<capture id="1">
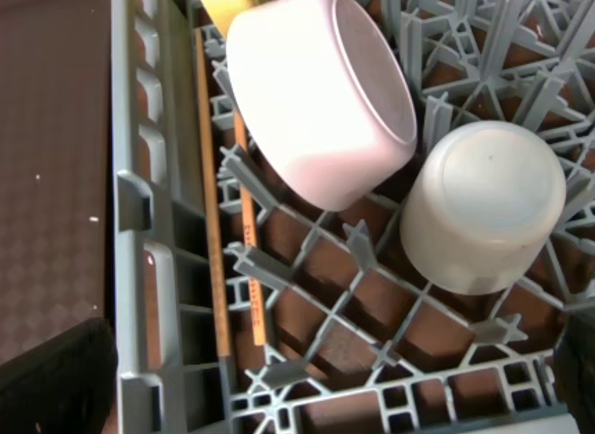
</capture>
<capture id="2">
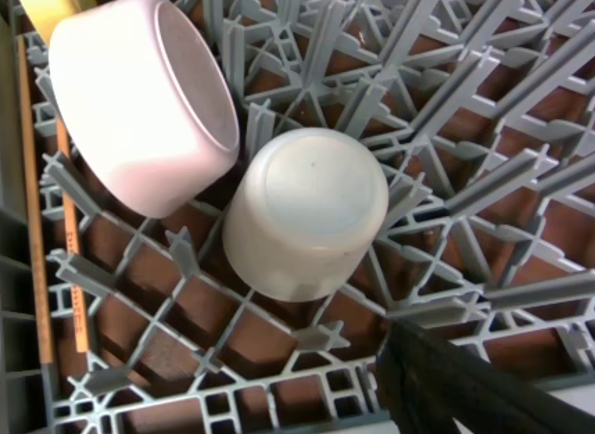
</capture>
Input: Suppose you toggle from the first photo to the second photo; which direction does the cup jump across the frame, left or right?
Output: left
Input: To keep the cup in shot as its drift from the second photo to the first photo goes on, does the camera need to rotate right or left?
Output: right
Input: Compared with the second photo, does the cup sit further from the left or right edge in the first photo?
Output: left
